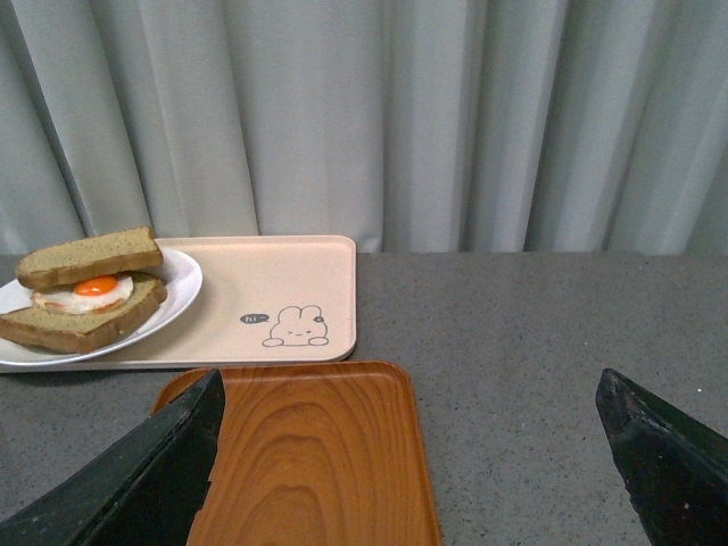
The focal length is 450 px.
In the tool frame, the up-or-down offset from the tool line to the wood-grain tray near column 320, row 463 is 9 inches down.
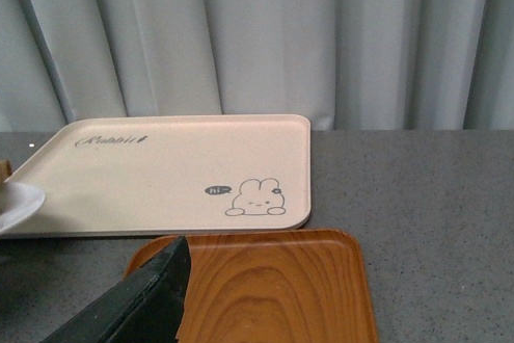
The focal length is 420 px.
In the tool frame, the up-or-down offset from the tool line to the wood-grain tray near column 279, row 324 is 9 inches down.
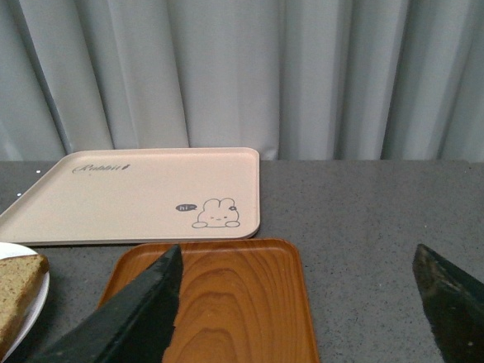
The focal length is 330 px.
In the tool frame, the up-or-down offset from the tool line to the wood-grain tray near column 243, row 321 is 9 inches down.
